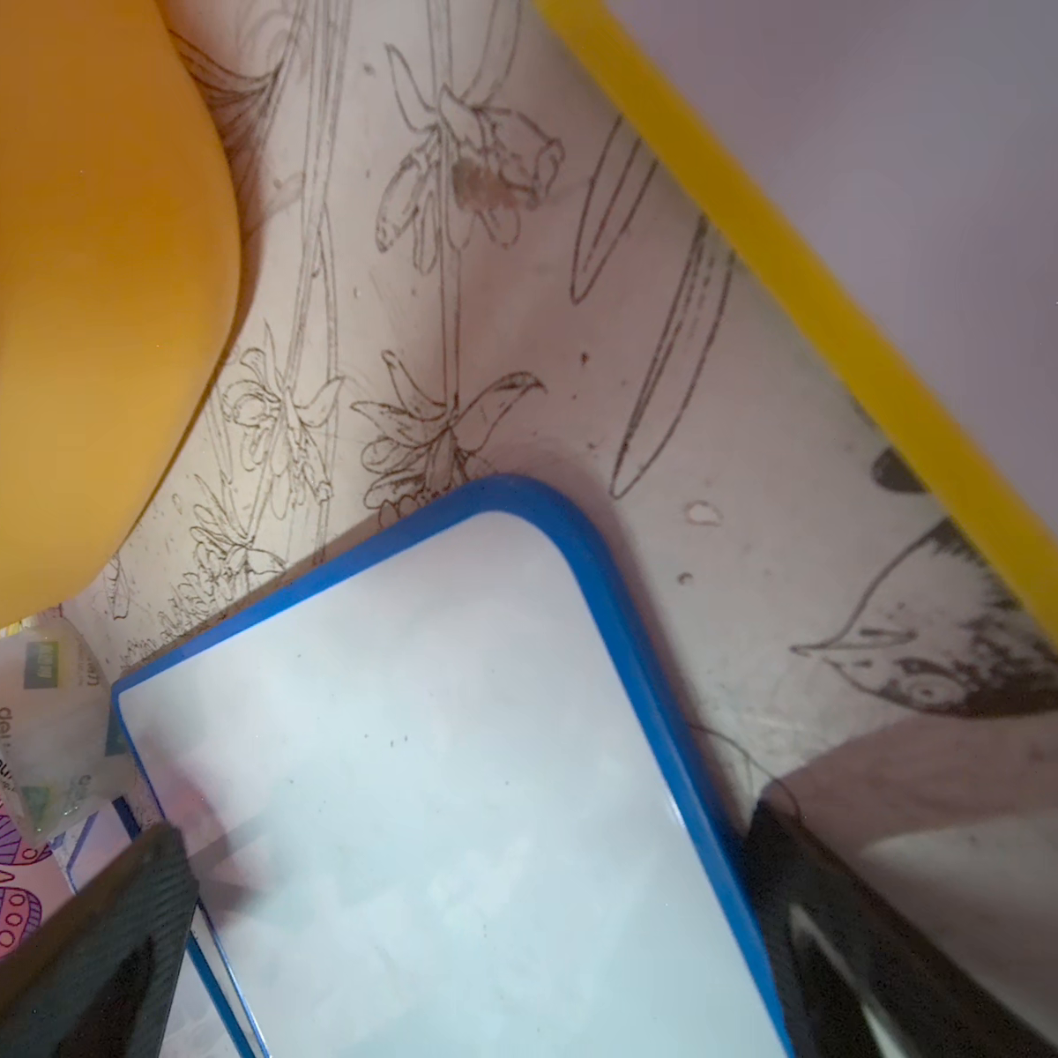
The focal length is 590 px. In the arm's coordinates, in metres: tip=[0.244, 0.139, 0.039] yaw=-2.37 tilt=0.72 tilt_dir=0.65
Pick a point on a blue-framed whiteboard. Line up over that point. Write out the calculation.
Blue-framed whiteboard: at (419, 755)
Going straight down, the gripper lands at: (574, 746)
Offset right in the picture ≈ -0.043 m
Offset up in the picture ≈ -0.027 m
Picture right, in the arm's axes = (cos(yaw), sin(yaw)) = (cos(-2.37), sin(-2.37)) = (-0.717, -0.697)
Picture up, in the arm's axes = (-sin(yaw), cos(yaw)) = (0.697, -0.717)
Move = offset right × picture right + offset up × picture up = -0.043 × (-0.717, -0.697) + (-0.027) × (0.697, -0.717) = (0.012, 0.049) m
New position = tip + move = (0.244, 0.139) + (0.012, 0.049) = (0.256, 0.188) m
Length of the move = √(0.012² + 0.049²) = 0.050 m
Lined up before the move (within 0.02 m)? 0.050 ≥ 0.02, so no
